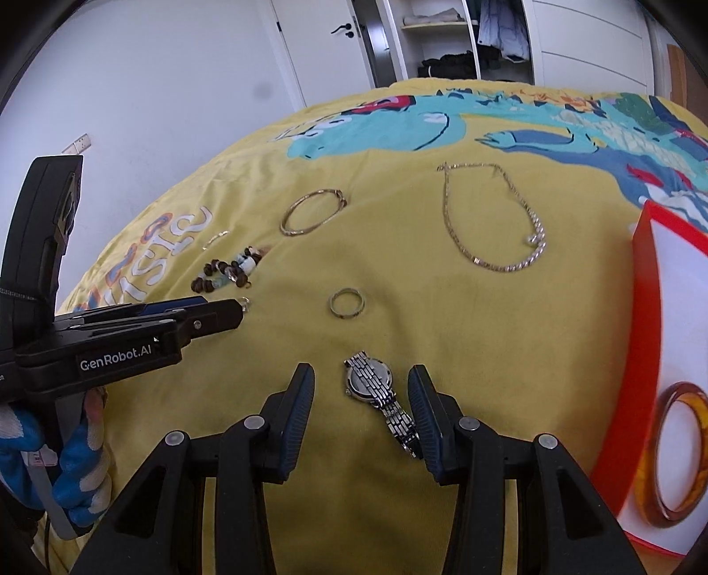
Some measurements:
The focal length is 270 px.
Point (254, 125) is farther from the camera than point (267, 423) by 153.4cm.
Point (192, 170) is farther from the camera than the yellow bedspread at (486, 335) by 118.5cm.
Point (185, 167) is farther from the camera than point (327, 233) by 103.9cm.
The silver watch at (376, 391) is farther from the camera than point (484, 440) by 5.1cm.
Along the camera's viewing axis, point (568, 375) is 9.5cm out.
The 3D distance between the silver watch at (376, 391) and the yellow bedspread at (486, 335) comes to 5.9cm.
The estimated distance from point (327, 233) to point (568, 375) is 19.2cm.
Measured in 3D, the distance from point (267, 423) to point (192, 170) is 180.0cm.
